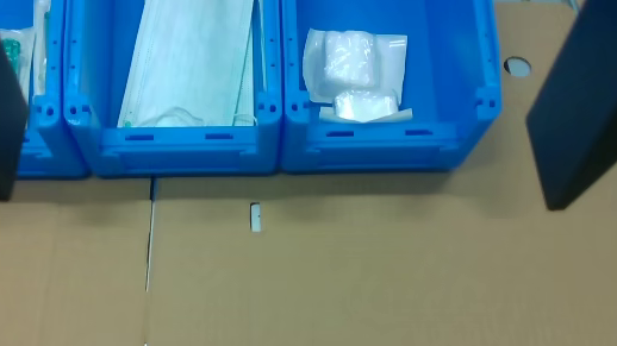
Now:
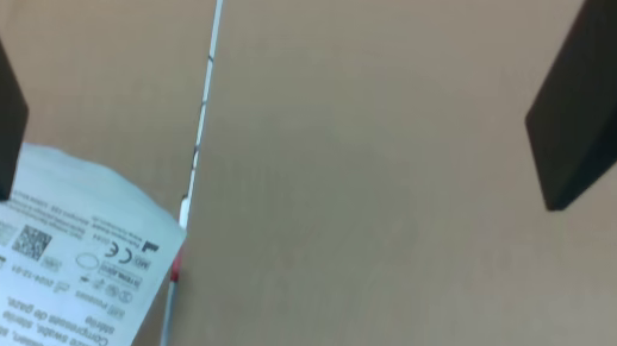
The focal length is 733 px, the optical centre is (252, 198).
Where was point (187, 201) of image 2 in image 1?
out of view
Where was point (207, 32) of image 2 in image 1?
out of view
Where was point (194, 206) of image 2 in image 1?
out of view
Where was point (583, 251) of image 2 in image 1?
out of view
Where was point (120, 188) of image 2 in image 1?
out of view
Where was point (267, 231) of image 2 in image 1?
out of view
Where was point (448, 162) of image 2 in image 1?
out of view
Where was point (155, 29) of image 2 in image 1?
out of view
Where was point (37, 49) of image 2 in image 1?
out of view
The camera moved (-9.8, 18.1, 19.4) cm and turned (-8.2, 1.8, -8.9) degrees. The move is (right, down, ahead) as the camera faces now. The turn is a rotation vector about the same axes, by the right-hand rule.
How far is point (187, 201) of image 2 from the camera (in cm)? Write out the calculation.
Match in image 1: out of view, so can't triangulate
Depth by eye ≈ 25.1 cm
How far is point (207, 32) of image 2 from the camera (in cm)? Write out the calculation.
Match in image 1: out of view, so can't triangulate
Depth by eye ≈ 28.5 cm
